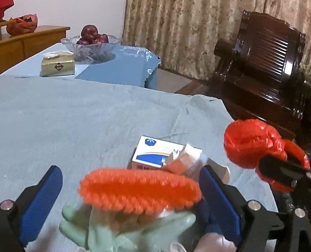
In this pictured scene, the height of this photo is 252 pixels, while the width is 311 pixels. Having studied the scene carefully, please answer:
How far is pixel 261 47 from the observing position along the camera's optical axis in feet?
4.748

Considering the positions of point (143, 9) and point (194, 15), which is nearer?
point (194, 15)

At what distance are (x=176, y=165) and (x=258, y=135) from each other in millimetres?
91

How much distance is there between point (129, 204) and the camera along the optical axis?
12.6 cm

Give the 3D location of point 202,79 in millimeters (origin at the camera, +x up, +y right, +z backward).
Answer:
(553, 581, -2164)

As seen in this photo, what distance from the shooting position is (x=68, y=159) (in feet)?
0.907

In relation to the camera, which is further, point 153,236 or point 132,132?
point 132,132

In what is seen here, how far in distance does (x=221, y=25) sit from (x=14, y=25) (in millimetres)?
1984

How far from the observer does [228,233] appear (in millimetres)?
71

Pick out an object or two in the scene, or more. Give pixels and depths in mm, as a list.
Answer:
- tissue pack (58, 66): 518 mm
- white-and-blue box (157, 155): 272 mm

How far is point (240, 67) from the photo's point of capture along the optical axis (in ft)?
5.229

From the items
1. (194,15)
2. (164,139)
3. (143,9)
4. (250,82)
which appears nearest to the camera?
(164,139)

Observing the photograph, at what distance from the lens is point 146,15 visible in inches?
82.65

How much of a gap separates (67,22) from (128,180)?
2.006 metres

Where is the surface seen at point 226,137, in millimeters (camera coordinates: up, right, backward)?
(-10, 63, -156)

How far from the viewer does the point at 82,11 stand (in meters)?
1.635

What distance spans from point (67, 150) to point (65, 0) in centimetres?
185.5

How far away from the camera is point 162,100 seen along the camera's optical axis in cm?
47.8
